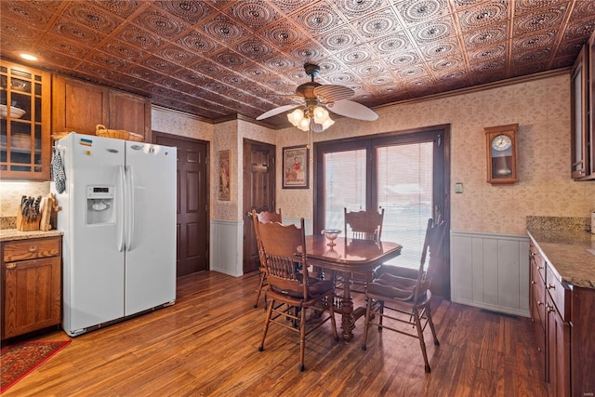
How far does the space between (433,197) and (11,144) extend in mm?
4523

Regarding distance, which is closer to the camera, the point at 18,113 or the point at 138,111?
the point at 18,113

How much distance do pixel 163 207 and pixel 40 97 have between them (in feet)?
5.13

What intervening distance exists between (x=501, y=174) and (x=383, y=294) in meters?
1.99

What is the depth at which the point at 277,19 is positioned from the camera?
2.06 m

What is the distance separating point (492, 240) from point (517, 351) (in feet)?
4.06

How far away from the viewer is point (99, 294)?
2680mm

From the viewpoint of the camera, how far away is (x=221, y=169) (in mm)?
4711

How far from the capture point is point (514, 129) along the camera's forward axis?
116 inches

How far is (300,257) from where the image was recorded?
7.55 ft

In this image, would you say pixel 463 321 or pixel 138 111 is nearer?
pixel 463 321

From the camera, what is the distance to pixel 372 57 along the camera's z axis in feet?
8.57

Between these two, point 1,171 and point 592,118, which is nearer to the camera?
point 592,118

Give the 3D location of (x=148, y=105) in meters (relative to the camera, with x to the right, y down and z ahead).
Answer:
(-1.92, -1.20, 3.63)

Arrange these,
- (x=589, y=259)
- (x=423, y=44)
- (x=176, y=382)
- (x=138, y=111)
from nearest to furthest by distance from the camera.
(x=589, y=259)
(x=176, y=382)
(x=423, y=44)
(x=138, y=111)

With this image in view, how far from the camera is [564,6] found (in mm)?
1883

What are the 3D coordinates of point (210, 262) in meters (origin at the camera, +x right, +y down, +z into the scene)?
(-1.49, 1.10, 4.84)

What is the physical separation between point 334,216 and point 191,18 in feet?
10.7

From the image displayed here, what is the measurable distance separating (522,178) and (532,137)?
0.43 meters

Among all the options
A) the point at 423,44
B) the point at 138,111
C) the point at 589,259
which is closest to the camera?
the point at 589,259

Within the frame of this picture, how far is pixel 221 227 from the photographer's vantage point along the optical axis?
471 centimetres

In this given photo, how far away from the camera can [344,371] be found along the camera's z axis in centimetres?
208

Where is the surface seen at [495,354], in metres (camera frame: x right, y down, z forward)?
(1.60, 1.26, 2.28)
